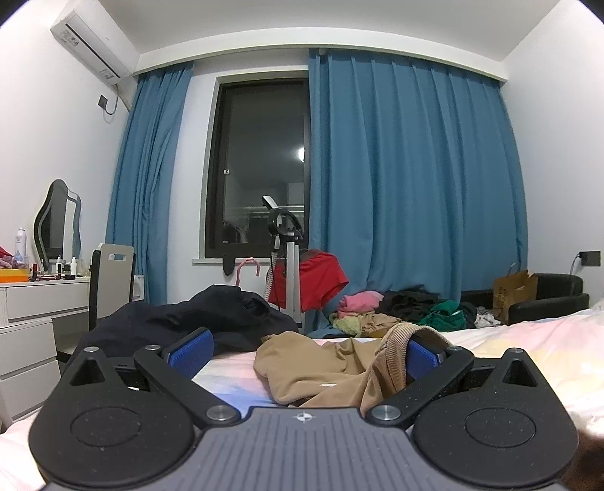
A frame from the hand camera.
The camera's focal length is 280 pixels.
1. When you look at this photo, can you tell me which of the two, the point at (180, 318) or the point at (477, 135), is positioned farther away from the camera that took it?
the point at (477, 135)
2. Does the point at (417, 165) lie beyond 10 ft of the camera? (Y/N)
N
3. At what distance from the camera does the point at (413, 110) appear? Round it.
5 ft
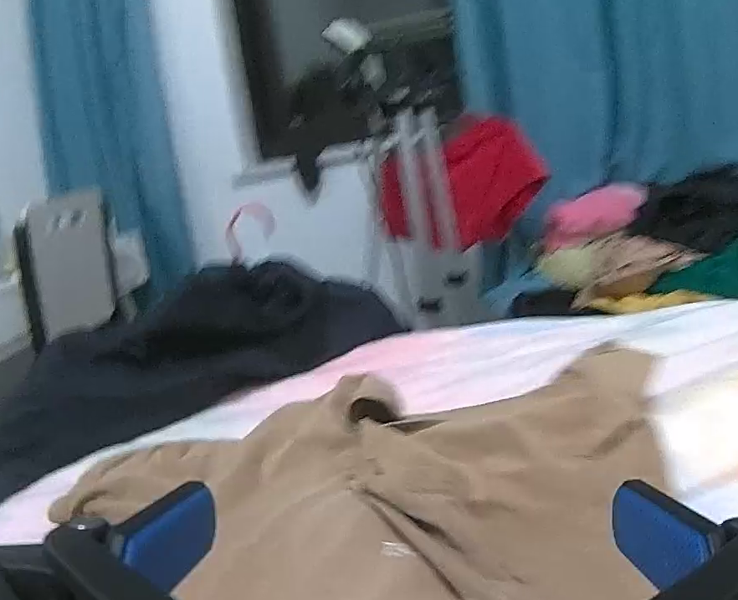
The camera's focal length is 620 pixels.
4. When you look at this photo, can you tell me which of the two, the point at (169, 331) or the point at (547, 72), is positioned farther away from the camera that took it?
the point at (547, 72)
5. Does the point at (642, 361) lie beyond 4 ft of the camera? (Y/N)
N
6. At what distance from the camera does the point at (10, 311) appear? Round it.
4 ft
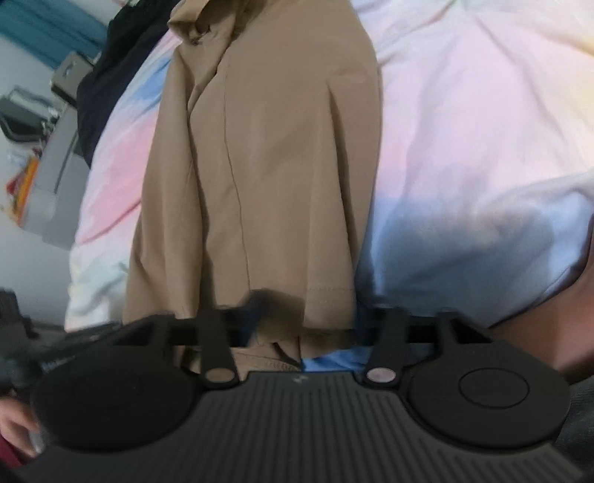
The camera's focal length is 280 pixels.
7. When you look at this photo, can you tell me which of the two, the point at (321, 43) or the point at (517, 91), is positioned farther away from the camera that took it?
the point at (321, 43)
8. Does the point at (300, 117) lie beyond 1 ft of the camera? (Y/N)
N
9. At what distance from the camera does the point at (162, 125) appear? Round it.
1 ft
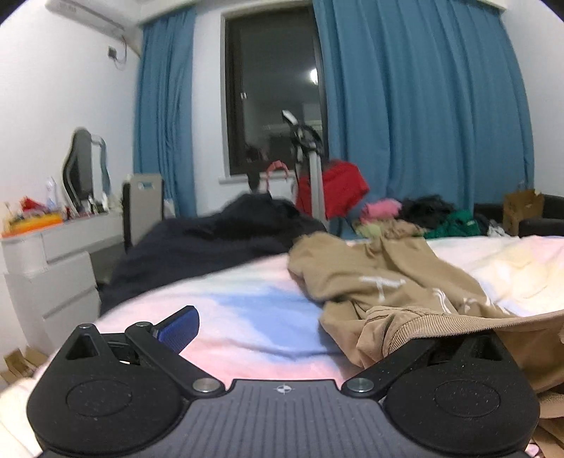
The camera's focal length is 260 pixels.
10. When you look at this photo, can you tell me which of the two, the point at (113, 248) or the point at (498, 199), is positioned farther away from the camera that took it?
the point at (498, 199)
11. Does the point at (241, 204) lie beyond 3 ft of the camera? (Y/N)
N
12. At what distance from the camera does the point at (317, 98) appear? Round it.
5 ft
